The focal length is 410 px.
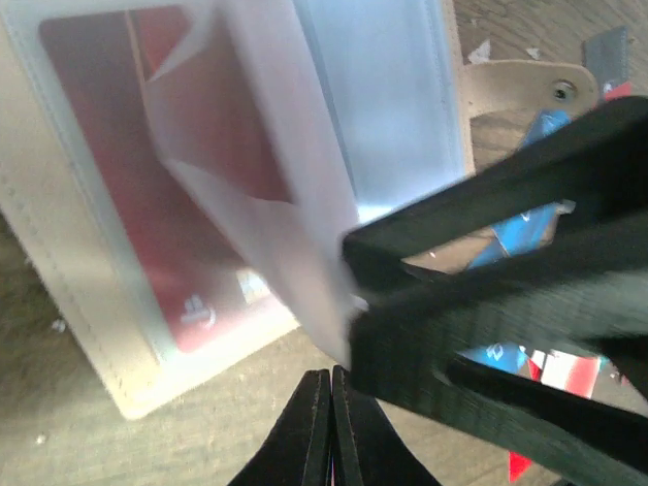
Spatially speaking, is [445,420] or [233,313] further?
[233,313]

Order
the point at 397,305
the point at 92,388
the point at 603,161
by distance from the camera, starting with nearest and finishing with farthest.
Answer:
the point at 397,305 < the point at 603,161 < the point at 92,388

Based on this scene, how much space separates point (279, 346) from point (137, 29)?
9.9 centimetres

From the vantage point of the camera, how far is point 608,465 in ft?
0.207

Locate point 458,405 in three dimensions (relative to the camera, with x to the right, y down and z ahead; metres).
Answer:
(0.022, 0.026, 0.065)

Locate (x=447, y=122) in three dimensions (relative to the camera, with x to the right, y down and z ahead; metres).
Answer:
(0.051, -0.050, 0.168)

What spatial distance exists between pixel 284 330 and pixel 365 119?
0.079 meters

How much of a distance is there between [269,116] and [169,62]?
0.025 m

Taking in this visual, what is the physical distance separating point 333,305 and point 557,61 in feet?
0.664

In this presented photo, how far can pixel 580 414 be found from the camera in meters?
0.068

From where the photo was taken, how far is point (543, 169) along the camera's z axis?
0.274ft

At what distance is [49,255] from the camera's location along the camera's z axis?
0.097m

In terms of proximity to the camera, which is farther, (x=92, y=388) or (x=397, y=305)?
(x=92, y=388)

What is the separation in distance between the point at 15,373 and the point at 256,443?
75 mm

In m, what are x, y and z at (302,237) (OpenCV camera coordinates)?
(-0.005, -0.001, 0.095)

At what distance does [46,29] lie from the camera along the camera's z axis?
0.299ft

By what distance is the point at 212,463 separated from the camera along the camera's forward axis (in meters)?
0.130

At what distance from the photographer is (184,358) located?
118 millimetres

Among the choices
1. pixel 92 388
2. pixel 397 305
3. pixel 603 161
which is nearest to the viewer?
pixel 397 305

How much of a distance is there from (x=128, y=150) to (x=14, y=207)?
0.029 metres

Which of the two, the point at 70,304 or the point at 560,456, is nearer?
the point at 560,456

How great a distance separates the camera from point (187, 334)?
0.118 m

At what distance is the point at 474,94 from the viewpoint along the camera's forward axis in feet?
0.574
